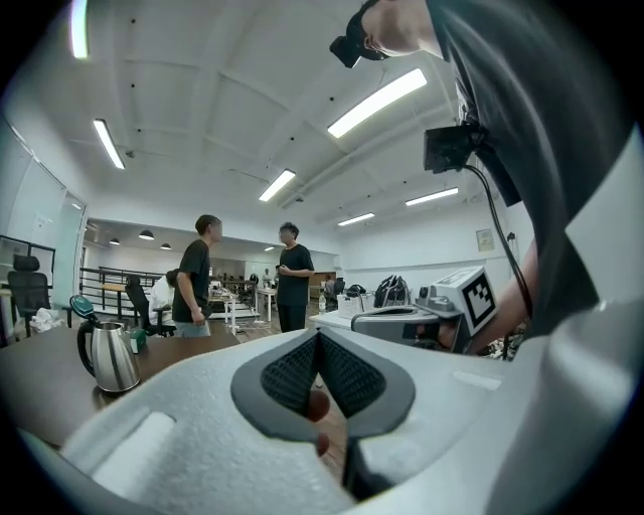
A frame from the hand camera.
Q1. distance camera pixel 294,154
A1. 2.90 m

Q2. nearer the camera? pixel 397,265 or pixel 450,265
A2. Pixel 450,265

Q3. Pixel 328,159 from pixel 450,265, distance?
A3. 4.26 m

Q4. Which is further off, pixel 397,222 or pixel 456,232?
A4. Pixel 397,222

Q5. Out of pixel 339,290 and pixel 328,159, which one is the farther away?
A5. Pixel 339,290

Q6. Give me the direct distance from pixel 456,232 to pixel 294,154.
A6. 4.70 m

